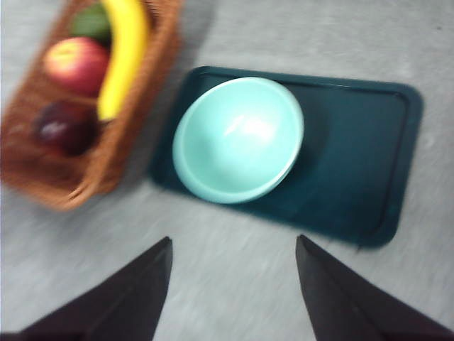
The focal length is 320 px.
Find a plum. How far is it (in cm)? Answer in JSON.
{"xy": [64, 128], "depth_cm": 37.4}
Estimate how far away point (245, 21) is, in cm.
41.2
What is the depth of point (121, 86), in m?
0.37
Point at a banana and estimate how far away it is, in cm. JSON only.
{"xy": [122, 56], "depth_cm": 38.1}
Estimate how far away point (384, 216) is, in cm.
28.1
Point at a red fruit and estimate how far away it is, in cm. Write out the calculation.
Position in the image: (76, 65)
Edge pixels: (65, 89), (86, 37)
Size in the image = √((86 - 65)² + (89 - 37)²) = 56 px
Physical size ≈ 7.0 cm
Distance = focal length × physical size / size in the image = 320 × 7.0 / 56 = 40.0 cm
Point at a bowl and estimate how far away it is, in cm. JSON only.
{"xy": [238, 138], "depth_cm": 35.1}
